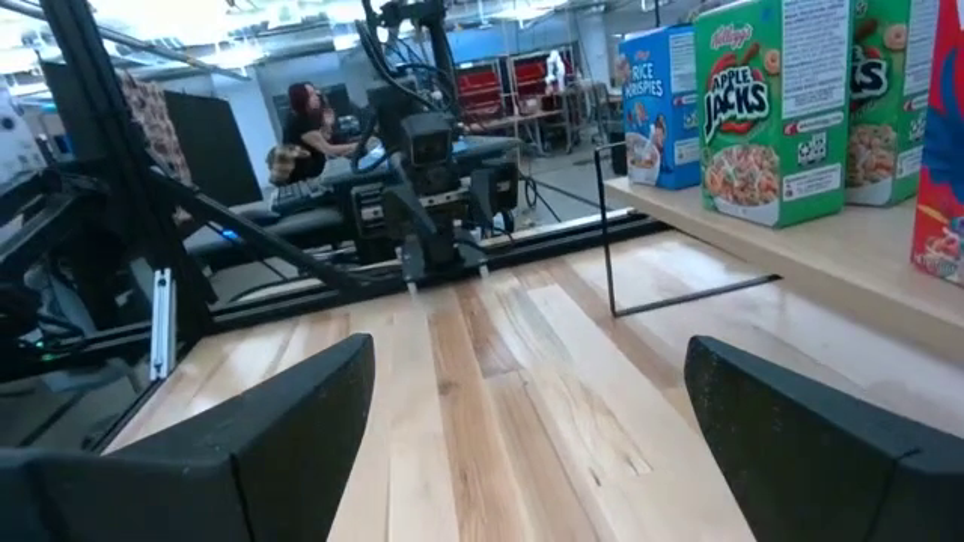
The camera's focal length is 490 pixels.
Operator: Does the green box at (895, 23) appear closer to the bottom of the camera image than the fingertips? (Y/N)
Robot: N.
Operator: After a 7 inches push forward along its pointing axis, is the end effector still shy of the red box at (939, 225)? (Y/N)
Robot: N.
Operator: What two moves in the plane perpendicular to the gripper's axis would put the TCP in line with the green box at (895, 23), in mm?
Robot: Right by 196 millimeters and up by 89 millimeters.
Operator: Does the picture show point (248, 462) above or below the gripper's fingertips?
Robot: Below.
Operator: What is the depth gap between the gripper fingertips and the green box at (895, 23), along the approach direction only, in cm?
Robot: 18.0 centimeters.
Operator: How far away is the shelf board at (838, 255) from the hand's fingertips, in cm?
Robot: 19.8 centimeters.
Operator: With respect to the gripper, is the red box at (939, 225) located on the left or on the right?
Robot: Right.
